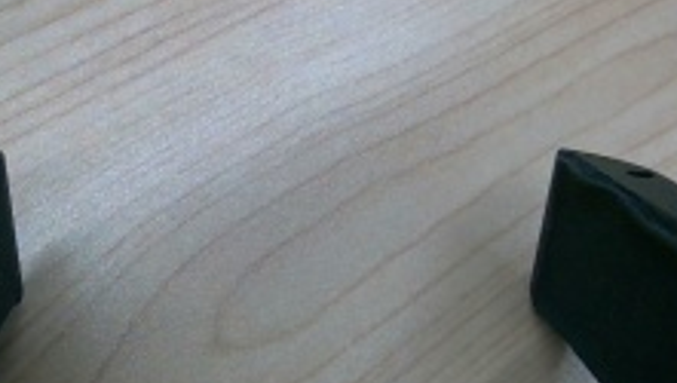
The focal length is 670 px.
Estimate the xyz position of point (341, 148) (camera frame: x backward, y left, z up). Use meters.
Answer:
(-0.115, 0.000, 0.007)

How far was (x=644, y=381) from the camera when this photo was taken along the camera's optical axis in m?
0.08

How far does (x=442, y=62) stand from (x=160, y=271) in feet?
0.21

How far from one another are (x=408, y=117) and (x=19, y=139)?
67 mm

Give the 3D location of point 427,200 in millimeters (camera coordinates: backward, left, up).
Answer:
(-113, -14, -2)

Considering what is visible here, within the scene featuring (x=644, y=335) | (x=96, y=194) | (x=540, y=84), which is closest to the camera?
(x=644, y=335)

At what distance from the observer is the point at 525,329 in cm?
10.6

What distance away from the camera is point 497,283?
0.356ft

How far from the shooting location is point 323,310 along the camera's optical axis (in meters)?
0.10

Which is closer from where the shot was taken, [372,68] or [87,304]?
[87,304]

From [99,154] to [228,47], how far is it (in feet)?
0.10

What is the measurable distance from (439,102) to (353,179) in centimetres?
2.2

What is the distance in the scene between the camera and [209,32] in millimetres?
121

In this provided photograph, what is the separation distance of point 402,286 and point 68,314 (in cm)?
5.1

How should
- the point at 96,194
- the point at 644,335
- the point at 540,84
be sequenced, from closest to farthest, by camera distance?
the point at 644,335 < the point at 96,194 < the point at 540,84

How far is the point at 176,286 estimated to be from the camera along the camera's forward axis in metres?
0.10

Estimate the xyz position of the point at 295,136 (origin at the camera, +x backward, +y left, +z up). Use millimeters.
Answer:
(-115, 8, 9)

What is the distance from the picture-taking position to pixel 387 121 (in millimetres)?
119

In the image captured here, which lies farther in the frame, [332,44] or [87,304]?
[332,44]

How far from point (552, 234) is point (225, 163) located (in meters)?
0.05

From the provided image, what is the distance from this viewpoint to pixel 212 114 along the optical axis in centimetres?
11.4

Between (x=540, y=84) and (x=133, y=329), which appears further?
(x=540, y=84)

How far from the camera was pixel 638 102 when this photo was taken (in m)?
0.13
